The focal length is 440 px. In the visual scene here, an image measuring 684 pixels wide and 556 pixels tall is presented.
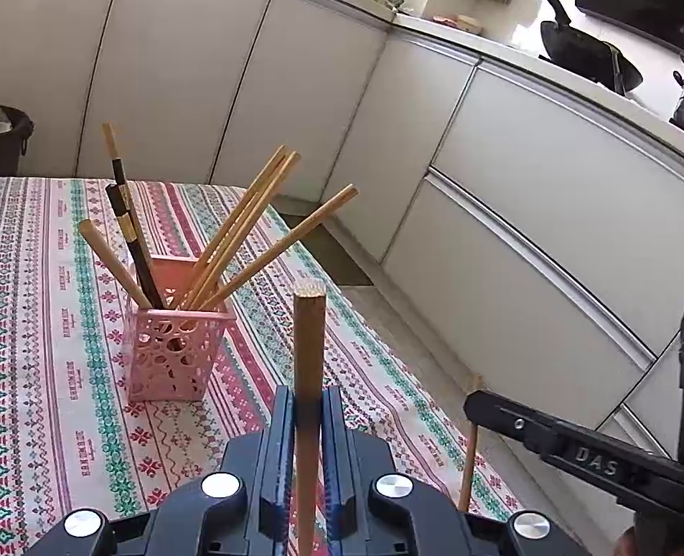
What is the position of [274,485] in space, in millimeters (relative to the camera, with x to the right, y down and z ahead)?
(-13, 41, 80)

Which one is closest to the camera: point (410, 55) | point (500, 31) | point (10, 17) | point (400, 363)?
point (400, 363)

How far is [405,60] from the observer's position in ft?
3.833

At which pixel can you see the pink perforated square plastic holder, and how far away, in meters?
[176,350], 0.312 meters

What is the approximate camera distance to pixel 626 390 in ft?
2.283

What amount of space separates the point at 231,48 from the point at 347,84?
15.15 inches

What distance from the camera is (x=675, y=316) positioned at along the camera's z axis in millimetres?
630

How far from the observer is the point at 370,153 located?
1.290 m

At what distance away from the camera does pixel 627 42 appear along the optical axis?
107.5 cm

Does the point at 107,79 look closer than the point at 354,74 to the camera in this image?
Yes

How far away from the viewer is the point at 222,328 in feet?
1.039

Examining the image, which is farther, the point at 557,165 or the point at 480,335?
the point at 480,335

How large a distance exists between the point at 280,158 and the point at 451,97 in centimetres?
84.8

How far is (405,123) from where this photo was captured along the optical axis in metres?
1.178

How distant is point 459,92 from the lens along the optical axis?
1021mm

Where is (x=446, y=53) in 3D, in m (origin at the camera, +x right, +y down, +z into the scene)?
(0.285, -0.594, 1.048)

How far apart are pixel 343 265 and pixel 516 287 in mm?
582

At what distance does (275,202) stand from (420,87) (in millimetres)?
591
